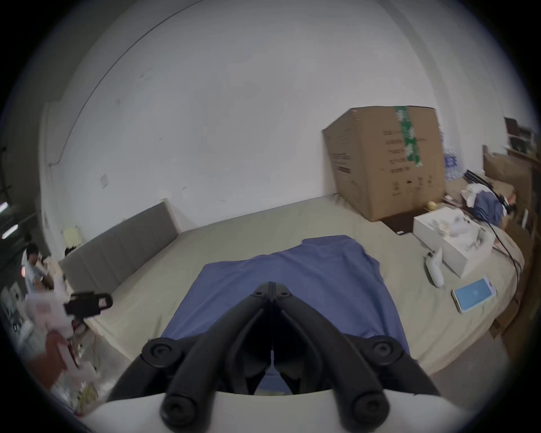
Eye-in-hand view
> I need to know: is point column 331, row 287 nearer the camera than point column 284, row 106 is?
yes
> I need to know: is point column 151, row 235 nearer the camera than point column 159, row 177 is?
yes
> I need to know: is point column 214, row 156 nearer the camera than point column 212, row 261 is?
no
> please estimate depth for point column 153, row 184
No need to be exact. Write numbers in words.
one thousand three hundred twenty-eight millimetres
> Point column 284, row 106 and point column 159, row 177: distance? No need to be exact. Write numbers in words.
one thousand three hundred seven millimetres
